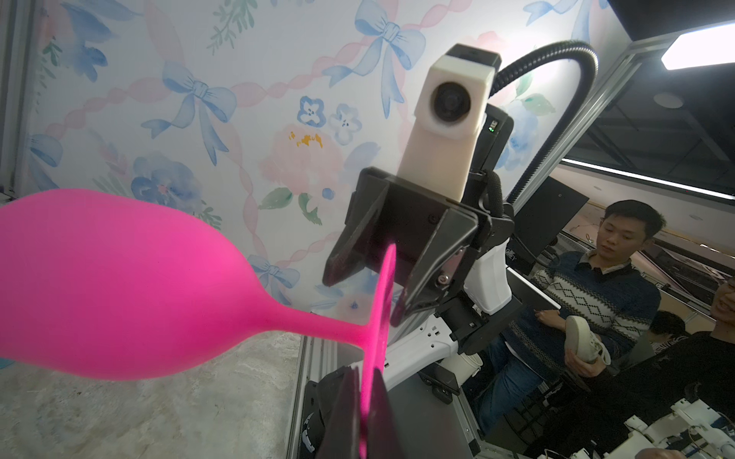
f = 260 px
Q: What distance is the spot at x=70, y=248 from the camera at?
A: I'd say 10 cm.
Q: Please report the distance between the lens and the spot at x=98, y=175.
A: Estimated at 57 cm.
Q: 40 cm: is the spot at x=240, y=394 farther than that from the camera? Answer yes or no.
A: Yes
Q: In terms of depth, which comes first from the camera: the spot at x=420, y=434 or the spot at x=352, y=25?
A: Pretty sure it's the spot at x=352, y=25.
Q: Let me know how far beyond the spot at x=505, y=134 the spot at x=420, y=422 sits along the viewing direction.
A: 44 cm, approximately.
